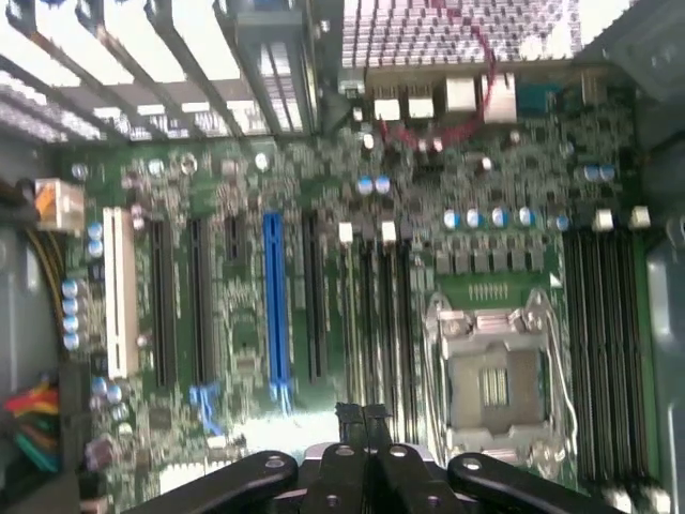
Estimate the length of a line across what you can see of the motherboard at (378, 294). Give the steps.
Real size ≈ 31.4 cm
Edge pixels: (65, 309), (642, 283)
Apparent size = √((642 − 65)² + (309 − 283)²) = 578 px
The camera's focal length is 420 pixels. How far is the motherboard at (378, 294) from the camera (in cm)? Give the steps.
Distance = focal length × real size / apparent size = 420 × 31.4 / 578 = 22.8 cm
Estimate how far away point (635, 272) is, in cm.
23.3
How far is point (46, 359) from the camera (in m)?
0.216
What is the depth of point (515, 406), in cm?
22.7
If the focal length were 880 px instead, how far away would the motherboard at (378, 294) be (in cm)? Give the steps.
Distance = focal length × real size / apparent size = 880 × 31.4 / 578 = 47.8 cm
